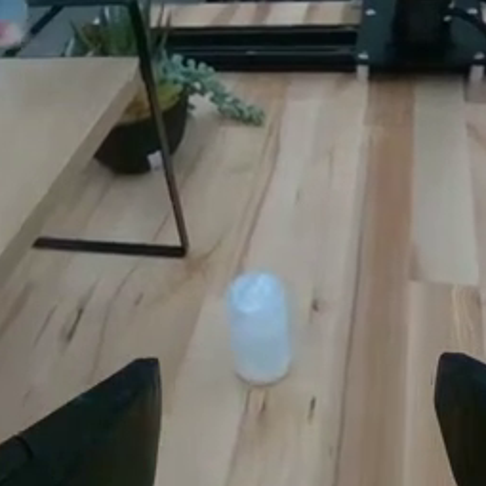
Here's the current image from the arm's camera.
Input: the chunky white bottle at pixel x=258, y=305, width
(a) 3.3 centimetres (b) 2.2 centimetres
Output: a
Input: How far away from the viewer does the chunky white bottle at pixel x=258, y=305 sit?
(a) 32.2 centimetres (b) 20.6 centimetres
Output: a
